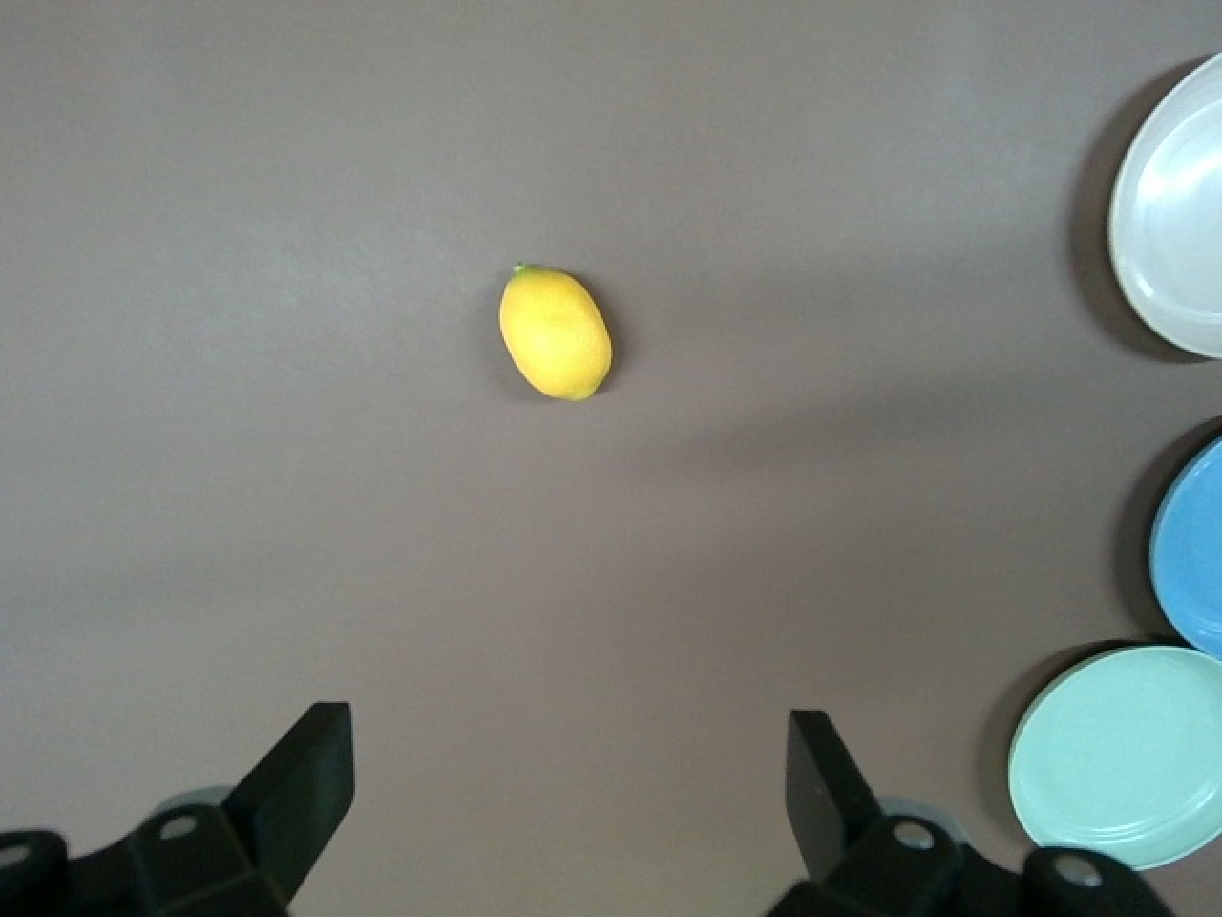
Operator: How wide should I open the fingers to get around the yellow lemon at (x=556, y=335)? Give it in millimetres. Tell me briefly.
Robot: My estimate is 62 millimetres.
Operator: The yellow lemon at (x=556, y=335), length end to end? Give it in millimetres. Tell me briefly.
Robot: Probably 93 millimetres.
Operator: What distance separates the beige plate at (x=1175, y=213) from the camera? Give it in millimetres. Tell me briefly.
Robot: Roughly 487 millimetres from the viewpoint.
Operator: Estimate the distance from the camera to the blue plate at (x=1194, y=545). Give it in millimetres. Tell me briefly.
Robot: That's 536 millimetres.
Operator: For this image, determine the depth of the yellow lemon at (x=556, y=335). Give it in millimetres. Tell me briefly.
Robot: About 448 millimetres.
